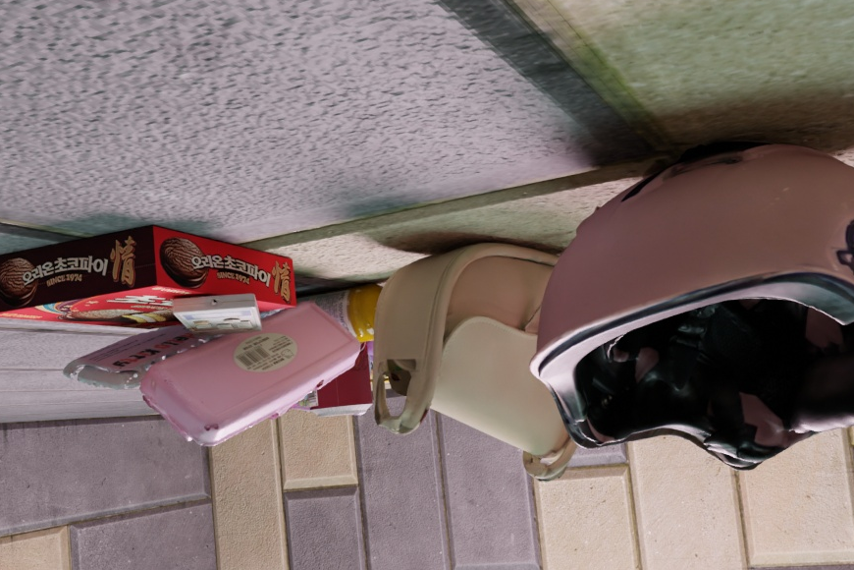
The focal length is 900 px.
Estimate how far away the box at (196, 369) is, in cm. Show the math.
Edge pixels: (74, 376), (346, 328)
Real size ≈ 22.3 cm
Size in pixels = √((346 - 74)² + (376 - 328)²) = 276 px
Distance from the camera = focal length × real size / size in pixels = 900 × 22.3 / 276 = 72.7 cm
